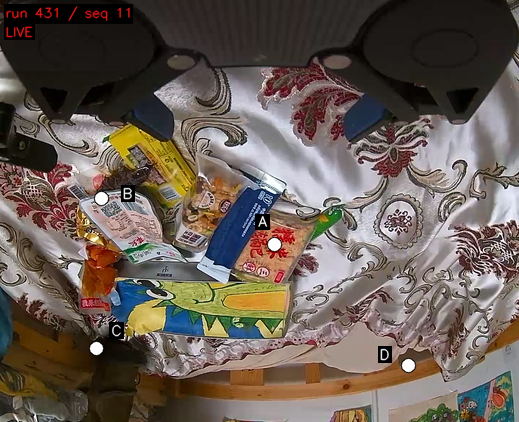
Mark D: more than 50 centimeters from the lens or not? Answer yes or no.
yes
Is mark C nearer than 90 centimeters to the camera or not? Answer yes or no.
yes
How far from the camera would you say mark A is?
around 31.3 centimeters
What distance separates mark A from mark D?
around 73.9 centimeters
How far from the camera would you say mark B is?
around 25.0 centimeters
